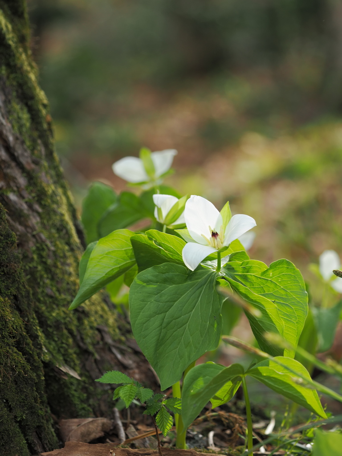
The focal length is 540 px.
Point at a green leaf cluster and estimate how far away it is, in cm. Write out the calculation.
Location: (231, 380)
Endpoints: (183, 388), (310, 380)
Size in the image = √((310 − 183)² + (388 − 380)²) = 127 px
True size ≈ 10.2 cm
Distance from the camera = focal length × true size / size in the image = 540 × 10.2 / 127 = 43.4 cm
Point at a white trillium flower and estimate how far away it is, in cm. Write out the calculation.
Location: (209, 229)
Endpoints: (182, 252), (242, 213)
Size in the image = √((242 − 182)² + (252 − 213)²) = 72 px
True size ≈ 6.0 cm
Distance from the camera = focal length × true size / size in the image = 540 × 6.0 / 72 = 45.0 cm
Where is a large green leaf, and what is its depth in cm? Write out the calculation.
Location: (175, 317)
Endpoints: (172, 384), (176, 264)
Size in the image = √((176 − 172)² + (384 − 264)²) = 120 px
True size ≈ 10.0 cm
Distance from the camera = focal length × true size / size in the image = 540 × 10.0 / 120 = 45.0 cm
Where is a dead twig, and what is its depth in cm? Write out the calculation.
Location: (144, 436)
Endpoints: (121, 443), (175, 426)
Size in the image = √((175 − 121)² + (443 − 426)²) = 57 px
True size ≈ 5.4 cm
Distance from the camera = focal length × true size / size in the image = 540 × 5.4 / 57 = 51.2 cm
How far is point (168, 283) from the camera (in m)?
0.463
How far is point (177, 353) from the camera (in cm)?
44.6
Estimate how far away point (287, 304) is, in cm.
45.8
